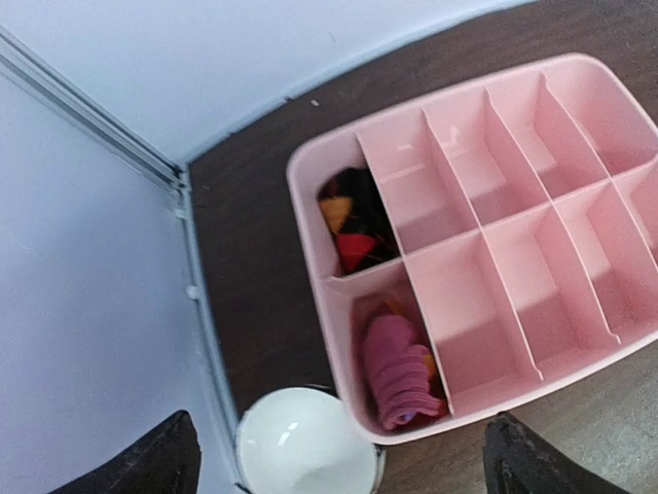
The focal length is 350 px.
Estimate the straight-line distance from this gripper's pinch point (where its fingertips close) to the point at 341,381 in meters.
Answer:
0.120

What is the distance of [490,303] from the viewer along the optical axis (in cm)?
27.0

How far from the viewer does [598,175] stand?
0.724 feet

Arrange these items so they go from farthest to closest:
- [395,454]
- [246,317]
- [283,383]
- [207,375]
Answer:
1. [207,375]
2. [246,317]
3. [283,383]
4. [395,454]

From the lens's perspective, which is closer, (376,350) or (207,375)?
(376,350)

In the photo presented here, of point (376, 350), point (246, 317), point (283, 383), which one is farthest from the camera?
point (246, 317)

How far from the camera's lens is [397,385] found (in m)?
0.198

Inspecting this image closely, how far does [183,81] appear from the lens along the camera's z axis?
37.6 centimetres

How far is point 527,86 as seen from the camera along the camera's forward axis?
0.254 m

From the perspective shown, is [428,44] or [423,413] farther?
[428,44]

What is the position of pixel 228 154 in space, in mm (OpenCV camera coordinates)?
(-146, -137, 435)

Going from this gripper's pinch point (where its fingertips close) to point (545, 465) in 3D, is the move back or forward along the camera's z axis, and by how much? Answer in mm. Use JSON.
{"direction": "back", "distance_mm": 33}

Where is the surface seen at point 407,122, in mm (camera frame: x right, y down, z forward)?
(59, -114, 276)

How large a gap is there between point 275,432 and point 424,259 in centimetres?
17.9

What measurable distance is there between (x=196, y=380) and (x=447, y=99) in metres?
0.394

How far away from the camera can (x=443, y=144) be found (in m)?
0.306

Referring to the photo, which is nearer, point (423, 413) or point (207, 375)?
point (423, 413)

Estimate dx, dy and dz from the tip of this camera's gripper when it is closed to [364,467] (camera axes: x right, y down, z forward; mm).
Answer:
(18, 98, 125)

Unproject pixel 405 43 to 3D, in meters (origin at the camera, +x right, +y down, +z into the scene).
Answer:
(0.092, -0.290, 0.405)

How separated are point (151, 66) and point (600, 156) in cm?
51.4

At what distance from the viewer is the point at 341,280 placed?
0.249 meters

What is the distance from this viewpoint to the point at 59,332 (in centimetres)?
22.6

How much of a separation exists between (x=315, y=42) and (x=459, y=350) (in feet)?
1.310

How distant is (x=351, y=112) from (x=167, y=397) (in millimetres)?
382

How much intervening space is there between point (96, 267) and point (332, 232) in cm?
24.9

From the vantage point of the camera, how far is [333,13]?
0.361 metres

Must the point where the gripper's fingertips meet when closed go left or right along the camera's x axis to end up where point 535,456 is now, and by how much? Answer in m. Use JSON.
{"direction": "right", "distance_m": 0.046}
